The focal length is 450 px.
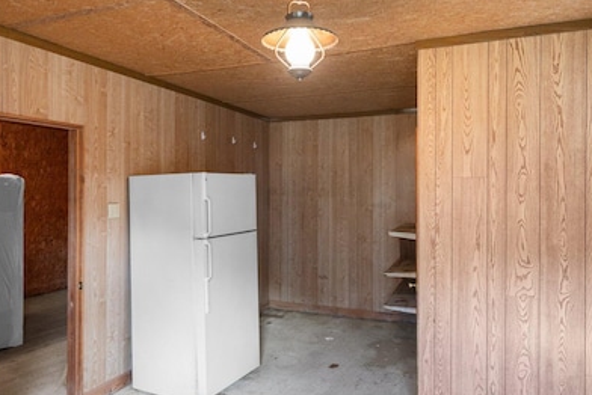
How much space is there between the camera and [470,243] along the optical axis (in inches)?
106

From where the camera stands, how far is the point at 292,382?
358 centimetres

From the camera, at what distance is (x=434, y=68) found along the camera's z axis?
276cm

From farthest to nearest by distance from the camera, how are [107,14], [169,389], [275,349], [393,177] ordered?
[393,177], [275,349], [169,389], [107,14]

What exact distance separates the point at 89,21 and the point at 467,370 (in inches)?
117

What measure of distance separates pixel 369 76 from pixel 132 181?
2070 mm

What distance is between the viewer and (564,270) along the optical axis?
8.20 ft

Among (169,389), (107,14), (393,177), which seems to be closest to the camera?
(107,14)

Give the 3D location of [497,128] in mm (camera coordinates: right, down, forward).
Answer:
(1173, -400, 2619)

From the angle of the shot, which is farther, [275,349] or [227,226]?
[275,349]

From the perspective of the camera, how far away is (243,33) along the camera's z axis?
8.83 ft

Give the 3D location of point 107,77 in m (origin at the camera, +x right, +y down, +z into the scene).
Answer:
(-1.38, -0.88, 3.29)

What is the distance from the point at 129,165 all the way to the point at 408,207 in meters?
3.07

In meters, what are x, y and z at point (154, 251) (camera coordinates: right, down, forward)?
(-1.05, 0.40, 3.32)

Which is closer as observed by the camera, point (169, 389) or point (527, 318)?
point (527, 318)

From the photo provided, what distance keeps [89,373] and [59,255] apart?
13.8 ft

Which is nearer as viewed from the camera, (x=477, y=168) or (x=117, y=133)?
(x=477, y=168)

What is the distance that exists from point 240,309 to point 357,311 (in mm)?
2201

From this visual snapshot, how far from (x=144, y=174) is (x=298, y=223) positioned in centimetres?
245

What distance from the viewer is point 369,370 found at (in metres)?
3.81

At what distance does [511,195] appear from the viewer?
2598mm

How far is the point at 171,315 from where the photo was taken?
324 centimetres

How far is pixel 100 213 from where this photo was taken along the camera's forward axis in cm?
322
